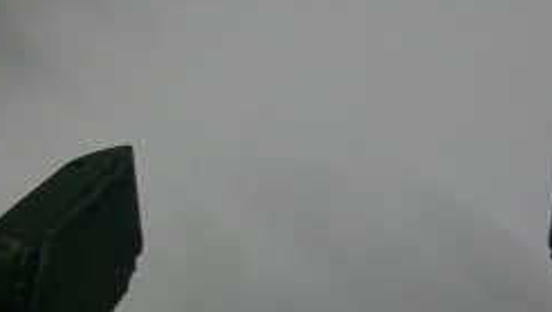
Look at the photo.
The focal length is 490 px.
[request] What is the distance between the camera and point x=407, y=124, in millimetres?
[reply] 187
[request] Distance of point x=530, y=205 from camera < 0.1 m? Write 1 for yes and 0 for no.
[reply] 0
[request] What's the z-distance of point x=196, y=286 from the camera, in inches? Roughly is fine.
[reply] 6
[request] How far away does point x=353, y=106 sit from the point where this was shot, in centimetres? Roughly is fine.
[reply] 19
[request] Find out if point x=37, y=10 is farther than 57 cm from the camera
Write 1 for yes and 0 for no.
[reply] 0
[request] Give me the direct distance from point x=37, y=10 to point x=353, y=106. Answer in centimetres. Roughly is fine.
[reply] 17
